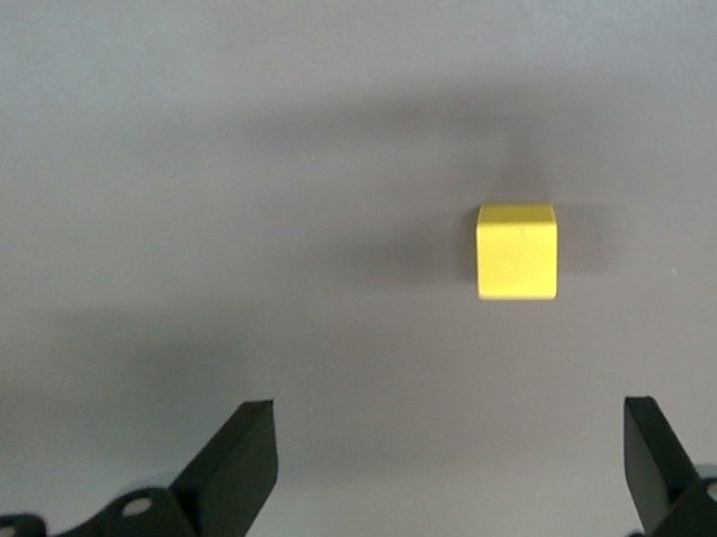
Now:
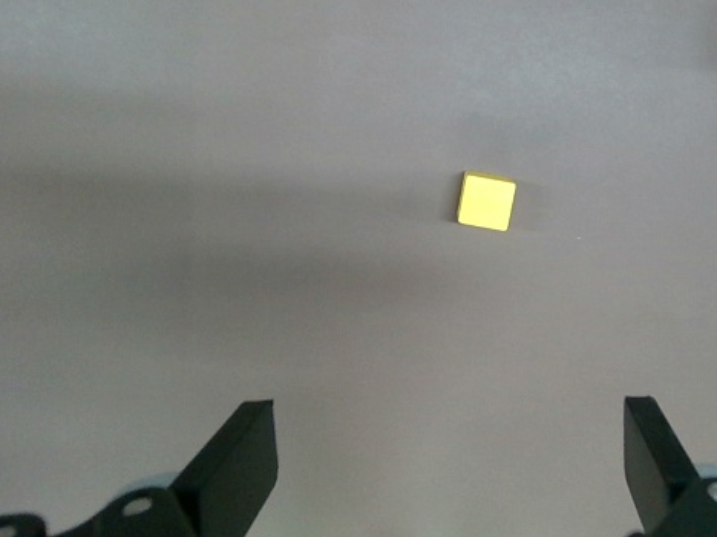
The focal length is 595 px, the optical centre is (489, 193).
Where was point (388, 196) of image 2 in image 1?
[378, 261]
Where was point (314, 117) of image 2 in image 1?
[248, 170]
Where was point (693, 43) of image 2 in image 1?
out of view
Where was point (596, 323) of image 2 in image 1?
out of view
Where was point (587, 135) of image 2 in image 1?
[660, 114]
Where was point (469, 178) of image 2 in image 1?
[485, 228]
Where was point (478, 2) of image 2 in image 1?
out of view
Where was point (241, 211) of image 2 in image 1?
[191, 315]
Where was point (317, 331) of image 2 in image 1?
[332, 447]
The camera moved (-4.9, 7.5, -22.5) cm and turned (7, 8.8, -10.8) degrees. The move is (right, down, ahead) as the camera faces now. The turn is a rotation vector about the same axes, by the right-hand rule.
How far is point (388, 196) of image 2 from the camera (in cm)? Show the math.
In image 1: (378, 261)
Lens distortion: small
With the camera's turn undone = (378, 261) rotated by (-7, -8.8, 10.8) degrees = (258, 308)
Shift in x = 258 − 388 = -130 px
Pixels from centre = 258 − 489 = -231 px
Depth = (focal length × move right − pixels from centre × move ahead) / shift = (595 × (-4.9) − (-231) × (-22.5)) / (-130) = (-2915.5 − 5197.5) / (-130) = -8113 / (-130) = 62.4 cm
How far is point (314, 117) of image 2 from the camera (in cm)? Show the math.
In image 1: (248, 170)
Lens distortion: small
With the camera's turn undone = (248, 170) rotated by (-7, -8.8, 10.8) degrees = (137, 186)
Shift in x = 137 − 314 = -177 px
Pixels from centre = 137 − 489 = -352 px
Depth = (focal length × move right − pixels from centre × move ahead) / shift = (595 × (-4.9) − (-352) × (-22.5)) / (-177) = (-2915.5 − 7920) / (-177) = -10835.5 / (-177) = 61.2 cm
